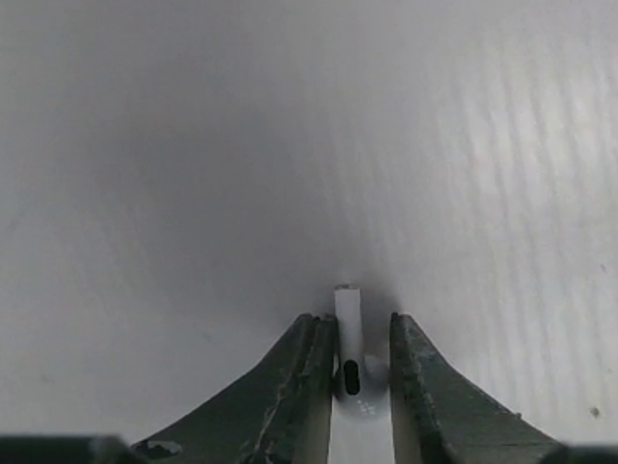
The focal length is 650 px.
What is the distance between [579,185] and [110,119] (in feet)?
0.330

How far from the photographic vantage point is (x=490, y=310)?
14.4 cm

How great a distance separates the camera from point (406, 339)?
0.393ft

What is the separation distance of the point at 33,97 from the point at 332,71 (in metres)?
0.062

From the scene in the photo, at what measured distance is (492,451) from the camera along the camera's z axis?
0.070m

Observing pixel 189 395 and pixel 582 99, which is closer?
pixel 582 99

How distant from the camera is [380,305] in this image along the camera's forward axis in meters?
0.146

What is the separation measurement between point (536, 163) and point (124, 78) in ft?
0.289

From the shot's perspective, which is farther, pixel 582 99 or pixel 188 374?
pixel 188 374

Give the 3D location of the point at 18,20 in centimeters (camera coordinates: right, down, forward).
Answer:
(-5.8, -4.2, 13.5)

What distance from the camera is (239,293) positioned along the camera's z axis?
14.7 cm

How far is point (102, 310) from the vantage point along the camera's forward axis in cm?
15.0

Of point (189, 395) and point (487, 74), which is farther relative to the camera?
point (189, 395)

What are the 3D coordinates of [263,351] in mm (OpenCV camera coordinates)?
(-10, 28, 150)

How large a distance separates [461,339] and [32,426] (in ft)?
0.346

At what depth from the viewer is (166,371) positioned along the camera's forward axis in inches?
6.03

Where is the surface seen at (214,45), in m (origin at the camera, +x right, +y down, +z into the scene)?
(-0.019, -0.038, 0.133)

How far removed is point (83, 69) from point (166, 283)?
0.048 metres

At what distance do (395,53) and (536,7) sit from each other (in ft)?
0.097

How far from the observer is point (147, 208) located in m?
0.143

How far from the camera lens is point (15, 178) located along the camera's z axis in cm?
14.3
